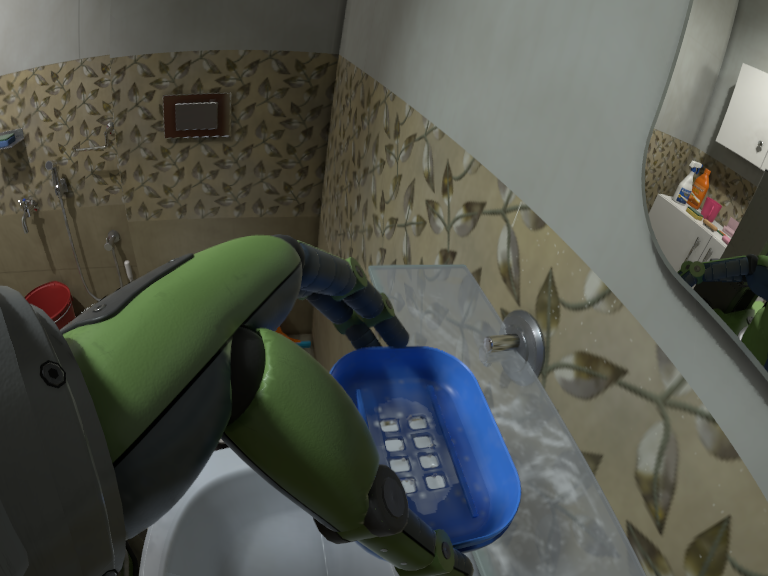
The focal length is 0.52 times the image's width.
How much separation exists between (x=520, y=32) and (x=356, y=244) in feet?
2.158

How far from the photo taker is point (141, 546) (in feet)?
3.029

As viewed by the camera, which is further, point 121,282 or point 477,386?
point 121,282

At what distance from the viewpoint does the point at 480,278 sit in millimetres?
394

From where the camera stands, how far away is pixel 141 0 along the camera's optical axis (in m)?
0.803

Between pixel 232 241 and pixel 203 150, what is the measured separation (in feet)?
4.219

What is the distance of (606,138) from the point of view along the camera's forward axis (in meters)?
0.223

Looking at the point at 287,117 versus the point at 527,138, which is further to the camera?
the point at 287,117

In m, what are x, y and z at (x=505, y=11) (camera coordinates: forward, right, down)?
(0.306, 0.117, -0.266)

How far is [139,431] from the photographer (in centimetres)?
4.9

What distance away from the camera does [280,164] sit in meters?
1.288

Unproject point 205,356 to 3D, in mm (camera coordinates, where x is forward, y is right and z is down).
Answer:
(66, -32, 12)

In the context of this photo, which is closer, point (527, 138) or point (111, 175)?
point (527, 138)

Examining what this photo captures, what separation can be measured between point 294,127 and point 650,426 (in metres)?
1.278

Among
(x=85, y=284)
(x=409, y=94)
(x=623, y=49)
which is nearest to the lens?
(x=623, y=49)

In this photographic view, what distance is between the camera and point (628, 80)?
19.5 cm

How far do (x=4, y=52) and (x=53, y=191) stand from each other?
2.035 ft

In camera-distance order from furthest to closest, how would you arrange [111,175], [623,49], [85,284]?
[85,284], [111,175], [623,49]

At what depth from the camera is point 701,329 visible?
164 mm

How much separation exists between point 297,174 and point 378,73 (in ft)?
2.260

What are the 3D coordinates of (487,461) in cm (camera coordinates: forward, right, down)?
(18.6, 5.3, 8.9)

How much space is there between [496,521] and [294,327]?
5.545ft

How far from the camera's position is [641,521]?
0.188m
